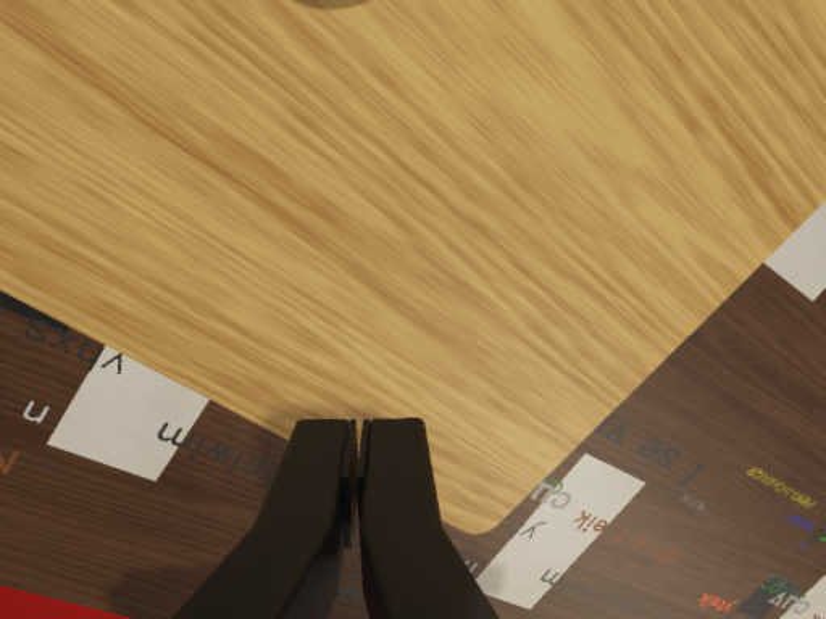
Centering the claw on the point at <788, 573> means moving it 8 inches right and 7 inches down.
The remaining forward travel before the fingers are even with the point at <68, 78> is 3 inches.
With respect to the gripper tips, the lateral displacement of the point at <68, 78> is 3 inches left.
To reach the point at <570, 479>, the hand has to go right.
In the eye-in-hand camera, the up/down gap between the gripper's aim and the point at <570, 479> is 4 inches down.
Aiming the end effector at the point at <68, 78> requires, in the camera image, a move up.
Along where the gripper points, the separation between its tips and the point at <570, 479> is 5 inches.
